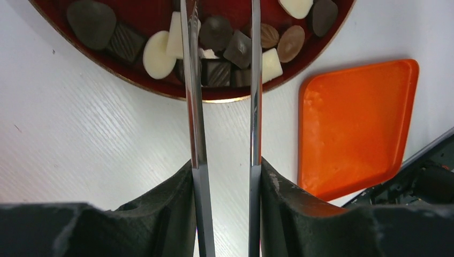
Q1. Should a person facing the camera turn left to look at the orange lid?
A1. yes

Q2. Holding the orange lid still, which way must the gripper be shifted, left or right as the camera sees it, to end up at the orange lid?
A2. right

